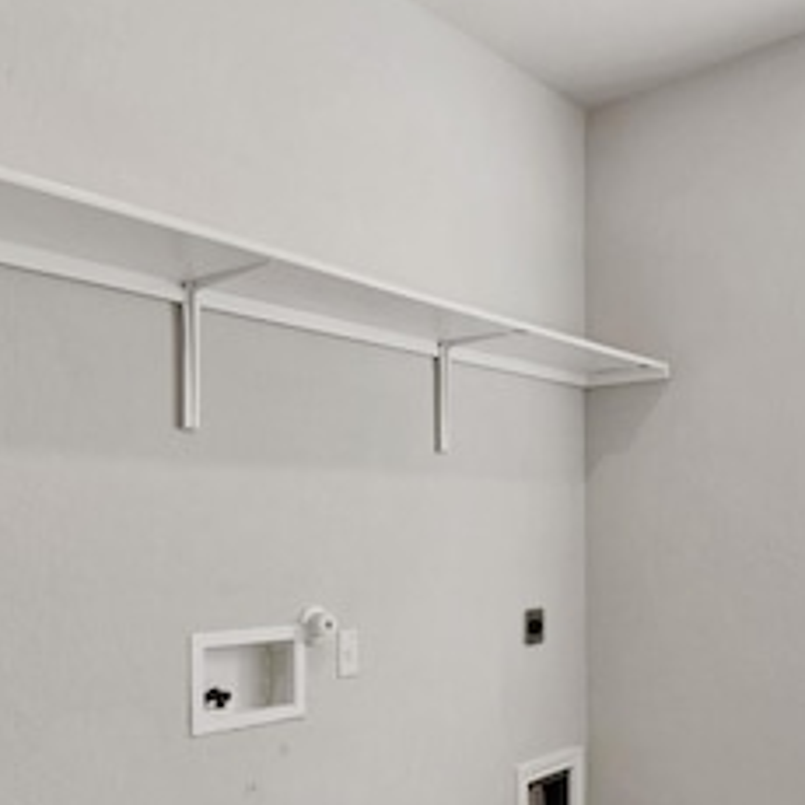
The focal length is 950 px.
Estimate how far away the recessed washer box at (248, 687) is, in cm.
227.3
